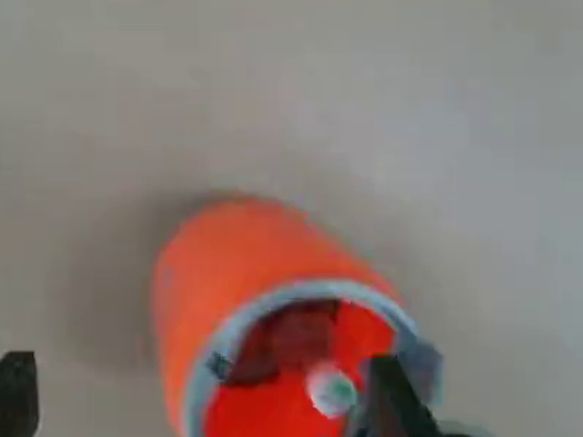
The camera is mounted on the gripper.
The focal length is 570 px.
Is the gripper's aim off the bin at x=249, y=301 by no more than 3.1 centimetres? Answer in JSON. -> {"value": false}
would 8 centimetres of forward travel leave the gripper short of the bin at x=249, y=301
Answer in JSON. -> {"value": true}
